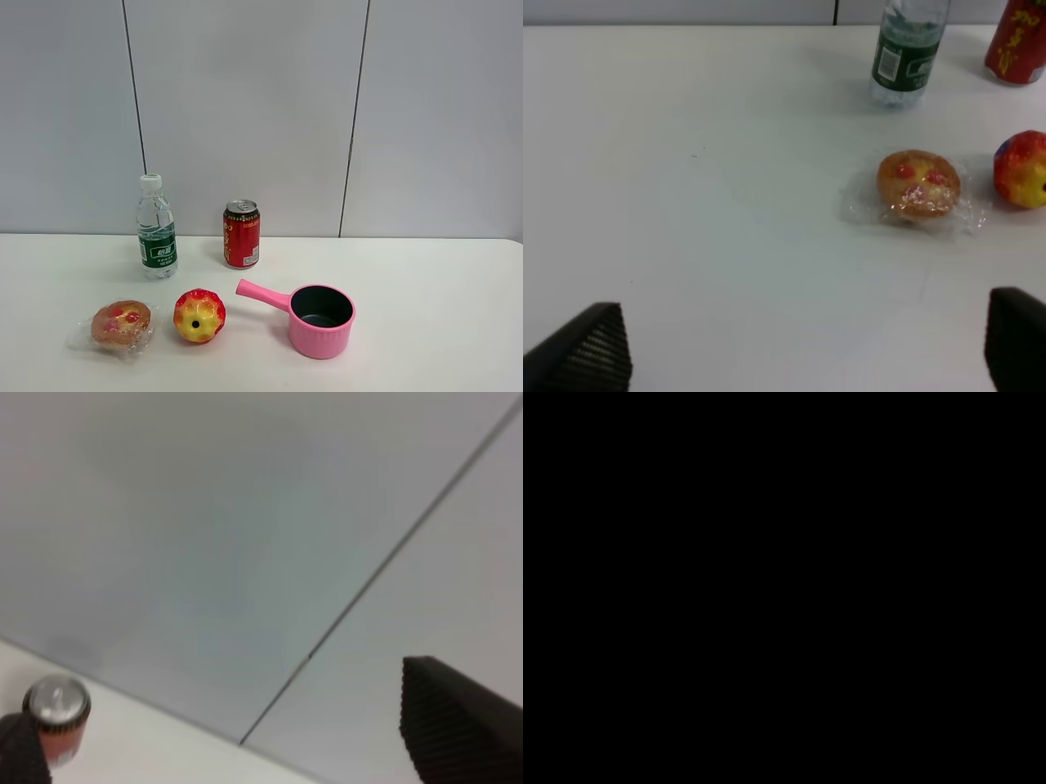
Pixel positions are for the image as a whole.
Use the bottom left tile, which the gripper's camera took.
**Question:** If I'm looking through this camera, how far away is the can at (56, 717)? Reply in plain English.
**Answer:** 405 millimeters, roughly.

**Question:** If I'm looking through this camera, how far away is point (110, 553)? Reply in plain English.
**Answer:** 419 millimeters, roughly.

**Question:** If I'm looking through this camera, how far away is point (81, 651)? Reply in plain English.
**Answer:** 532 millimeters, roughly.

